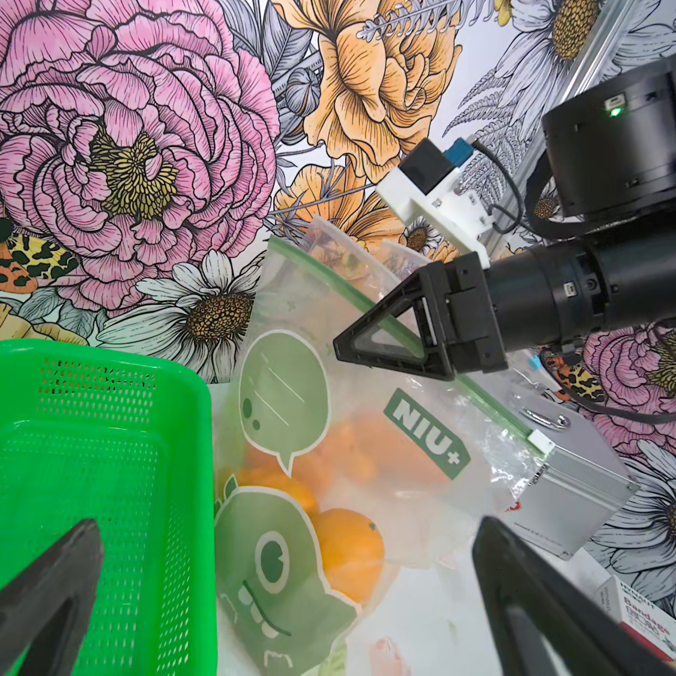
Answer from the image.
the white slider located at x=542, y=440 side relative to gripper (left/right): right
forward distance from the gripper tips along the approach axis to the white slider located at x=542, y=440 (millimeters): 129
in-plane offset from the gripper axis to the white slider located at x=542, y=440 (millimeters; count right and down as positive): (165, 88)
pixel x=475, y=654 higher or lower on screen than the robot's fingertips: lower
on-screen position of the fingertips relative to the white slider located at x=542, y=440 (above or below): below
